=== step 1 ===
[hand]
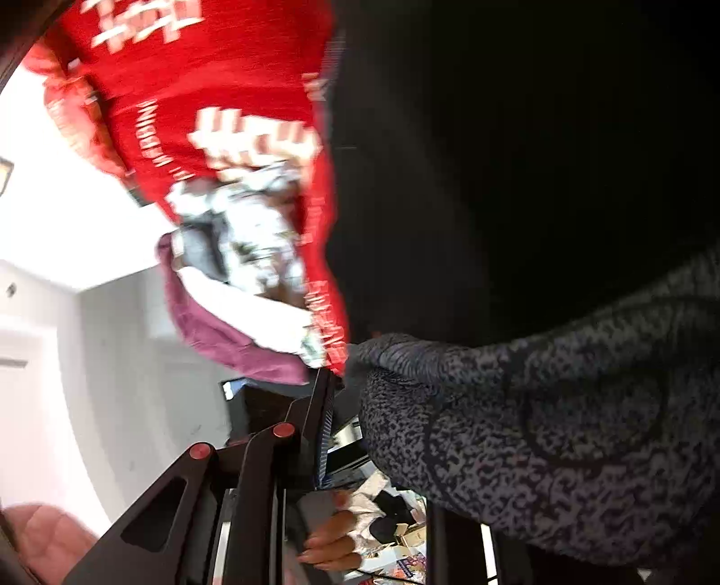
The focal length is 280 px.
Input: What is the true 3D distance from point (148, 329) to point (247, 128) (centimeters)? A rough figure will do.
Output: 243 centimeters
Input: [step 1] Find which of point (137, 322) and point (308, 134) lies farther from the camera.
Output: Point (137, 322)
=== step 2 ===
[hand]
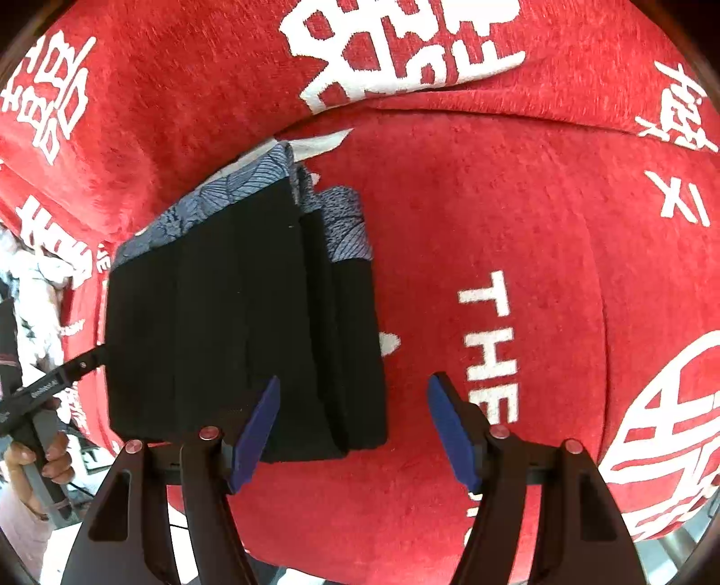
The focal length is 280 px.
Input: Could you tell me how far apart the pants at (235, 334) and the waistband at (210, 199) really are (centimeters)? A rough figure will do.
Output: 10 centimeters
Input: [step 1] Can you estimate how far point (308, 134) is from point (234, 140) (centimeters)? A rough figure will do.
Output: 17 centimeters
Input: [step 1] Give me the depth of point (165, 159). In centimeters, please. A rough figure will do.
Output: 54 centimeters
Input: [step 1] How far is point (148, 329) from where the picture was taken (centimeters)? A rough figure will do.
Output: 209 centimeters
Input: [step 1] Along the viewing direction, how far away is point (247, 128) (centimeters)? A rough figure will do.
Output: 47 centimeters
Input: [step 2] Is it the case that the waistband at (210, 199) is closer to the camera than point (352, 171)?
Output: Yep
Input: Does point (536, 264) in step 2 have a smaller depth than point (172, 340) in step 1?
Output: Yep
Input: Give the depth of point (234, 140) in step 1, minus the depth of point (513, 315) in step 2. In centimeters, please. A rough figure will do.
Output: 34 centimeters
